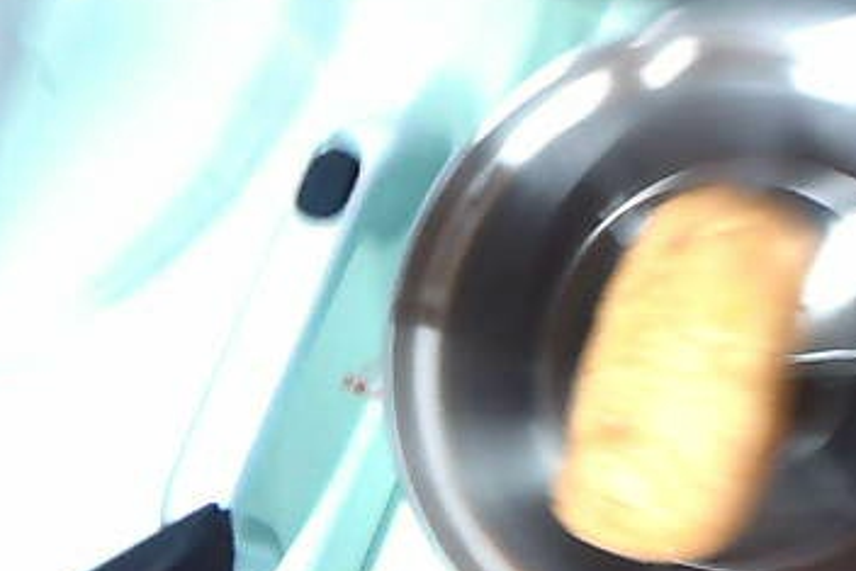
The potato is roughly 2.0 in across.
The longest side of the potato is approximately 3.6 in.
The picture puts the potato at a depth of 10.0 in.
